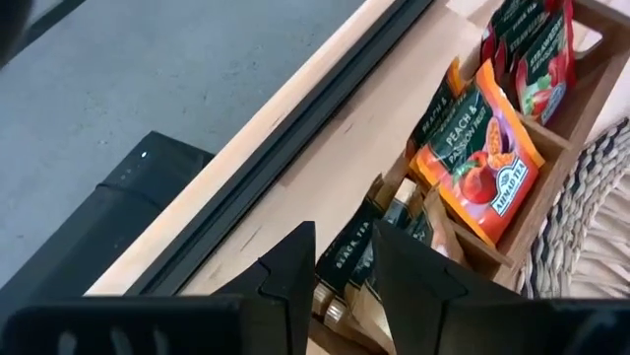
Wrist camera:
In this wrist-cam shot, is the orange tea sachet seen at (479, 159) right of the fingers? Reply YES or NO.
Answer:
YES
How far forward of the tool tip is the orange tea sachet seen at (479, 159), along the tool axis? Round it. Don't use digits.
Answer:
Six centimetres
In the tool frame, where vertically is the orange tea sachet seen at (479, 159) compared with the gripper's line of pointing? Round it. Don't use digits.
Answer:
One centimetre up
